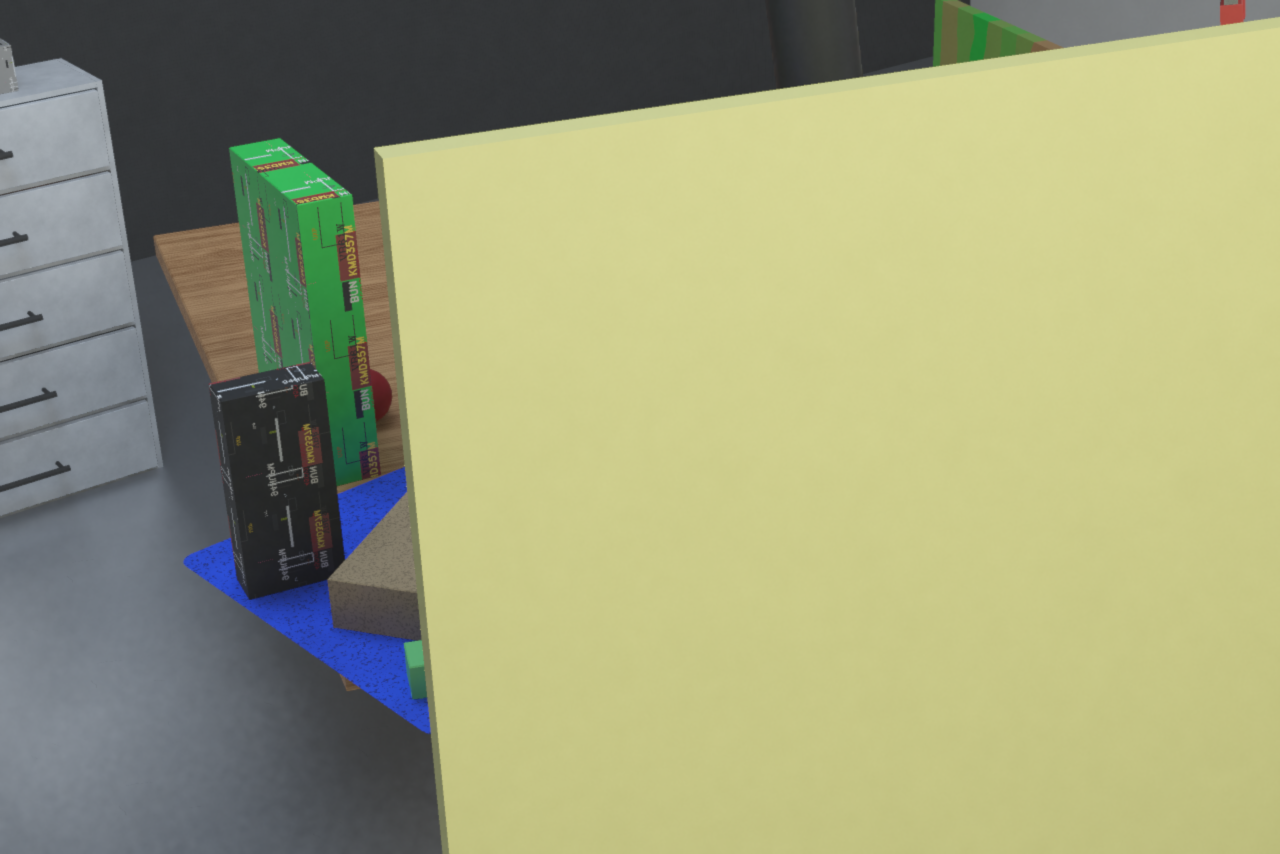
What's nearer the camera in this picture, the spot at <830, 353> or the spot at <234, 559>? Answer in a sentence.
Comparing the spot at <830, 353> and the spot at <234, 559>, the smaller distance from the camera belongs to the spot at <830, 353>.
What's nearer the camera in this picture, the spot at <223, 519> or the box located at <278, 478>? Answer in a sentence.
Comparing the spot at <223, 519> and the box located at <278, 478>, the smaller distance from the camera belongs to the box located at <278, 478>.
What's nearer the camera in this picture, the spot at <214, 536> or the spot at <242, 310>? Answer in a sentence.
Comparing the spot at <214, 536> and the spot at <242, 310>, the smaller distance from the camera belongs to the spot at <242, 310>.
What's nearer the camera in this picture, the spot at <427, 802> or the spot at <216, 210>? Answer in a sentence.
Comparing the spot at <427, 802> and the spot at <216, 210>, the smaller distance from the camera belongs to the spot at <427, 802>.
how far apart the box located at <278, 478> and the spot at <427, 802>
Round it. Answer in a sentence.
In the real scene, the box located at <278, 478> and the spot at <427, 802> are separated by 1.0 m, point to point.
